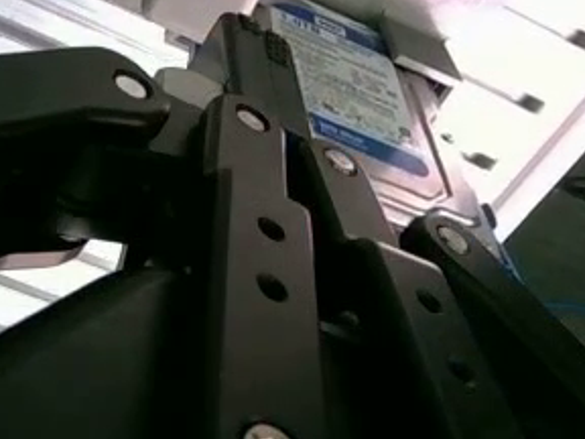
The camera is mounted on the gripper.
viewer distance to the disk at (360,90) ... 31.1 centimeters.
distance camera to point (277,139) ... 12.1 centimeters.
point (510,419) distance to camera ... 8.7 centimeters.
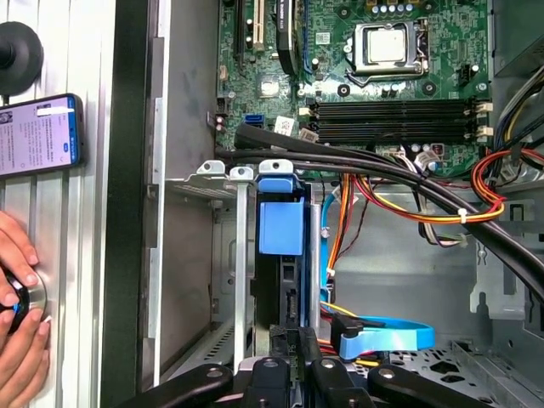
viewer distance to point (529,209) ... 23.6 centimeters.
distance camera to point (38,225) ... 36.4 centimeters.
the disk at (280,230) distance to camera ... 16.8 centimeters.
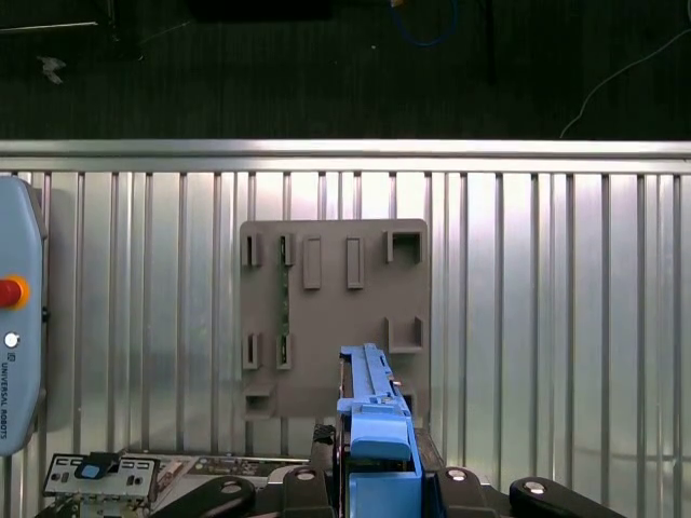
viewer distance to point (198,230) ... 48.1 centimeters.
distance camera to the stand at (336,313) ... 46.7 centimeters.
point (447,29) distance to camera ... 128.2 centimeters.
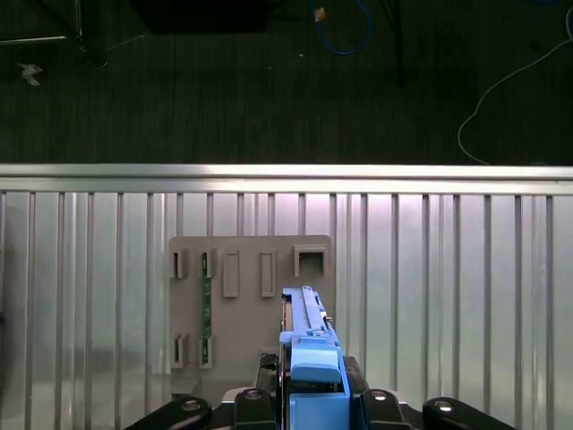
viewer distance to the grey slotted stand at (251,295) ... 44.5 centimeters.
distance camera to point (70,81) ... 127.8 centimeters.
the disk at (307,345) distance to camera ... 12.5 centimeters.
